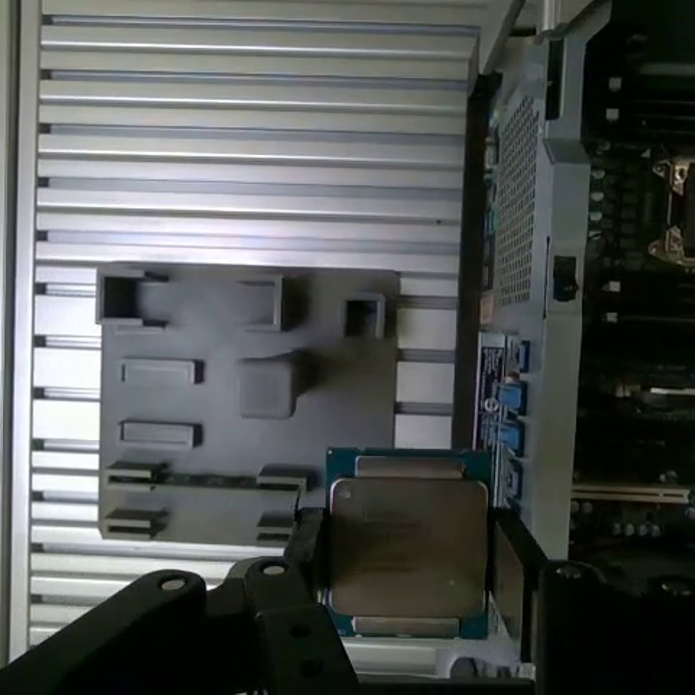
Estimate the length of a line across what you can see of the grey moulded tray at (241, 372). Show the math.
True size ≈ 21.6 cm
Edges: (102, 402), (393, 409)
Apparent size = √((393 − 102)² + (409 − 402)²) = 291 px
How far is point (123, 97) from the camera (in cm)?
42.3
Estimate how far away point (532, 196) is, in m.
0.278
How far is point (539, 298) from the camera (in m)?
0.258
